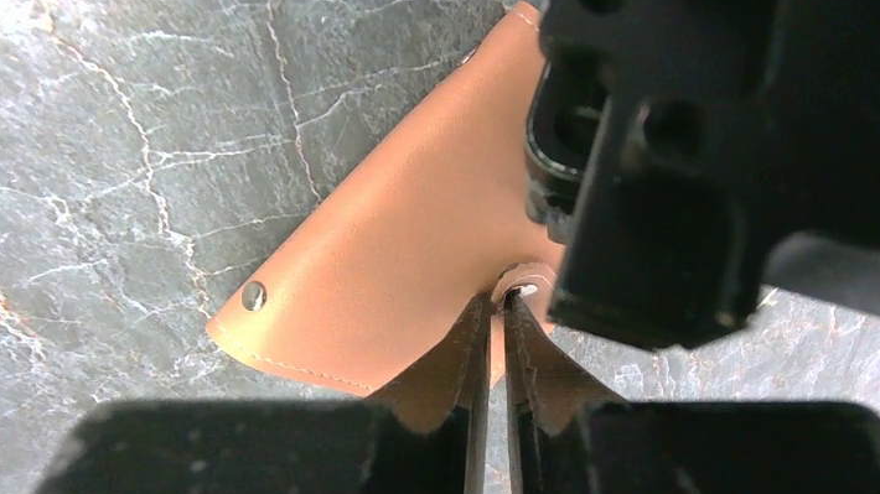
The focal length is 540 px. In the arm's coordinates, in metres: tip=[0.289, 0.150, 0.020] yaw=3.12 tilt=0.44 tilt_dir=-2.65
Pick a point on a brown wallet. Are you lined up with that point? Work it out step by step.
Brown wallet: pixel (420, 237)
Spot straight below the gripper: (485, 288)
Offset right in the picture: about -0.016 m
Offset up in the picture: about 0.022 m
Picture right, in the arm's axes = (cos(yaw), sin(yaw)) = (cos(3.12), sin(3.12)) = (-1.000, 0.022)
Picture up, in the arm's axes = (-sin(yaw), cos(yaw)) = (-0.022, -1.000)
Move = offset right * picture right + offset up * picture up = -0.016 * (-1.000, 0.022) + 0.022 * (-0.022, -1.000) = (0.016, -0.022) m
Goal = tip + move = (0.289, 0.150) + (0.016, -0.022) = (0.305, 0.128) m
Distance to move = sqrt(0.016^2 + (-0.022)^2) = 0.027 m
Lined up (within 0.02 m)? 0.027 >= 0.02, so no
